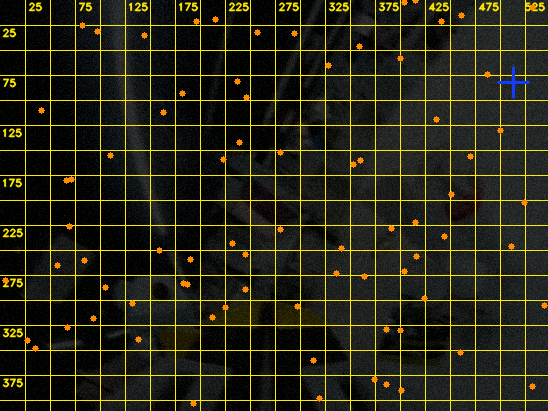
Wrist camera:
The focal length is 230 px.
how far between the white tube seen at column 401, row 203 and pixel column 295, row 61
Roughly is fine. 5.3m
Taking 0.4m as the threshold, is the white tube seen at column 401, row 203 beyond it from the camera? No
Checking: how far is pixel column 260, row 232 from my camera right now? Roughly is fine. 1.0m
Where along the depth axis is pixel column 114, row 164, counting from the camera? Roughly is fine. 2.3m
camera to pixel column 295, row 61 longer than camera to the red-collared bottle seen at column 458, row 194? Yes
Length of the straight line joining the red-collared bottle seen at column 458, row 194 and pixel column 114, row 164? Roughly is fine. 3.1m
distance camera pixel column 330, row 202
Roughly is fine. 3.9m
